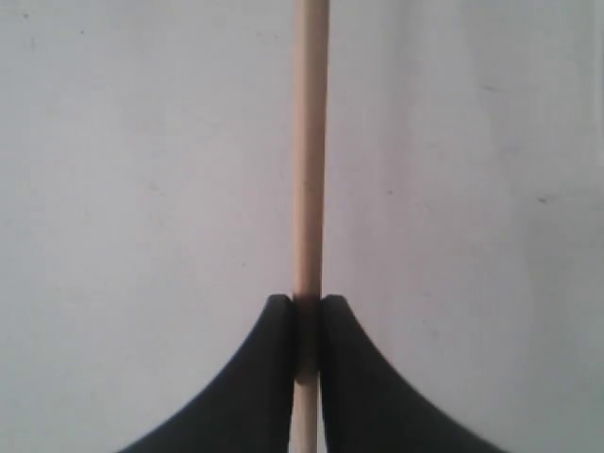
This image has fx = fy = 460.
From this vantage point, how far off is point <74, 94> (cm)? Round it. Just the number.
16
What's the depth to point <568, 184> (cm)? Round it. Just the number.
16
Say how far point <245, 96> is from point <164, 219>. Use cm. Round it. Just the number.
5
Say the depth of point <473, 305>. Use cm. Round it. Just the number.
17
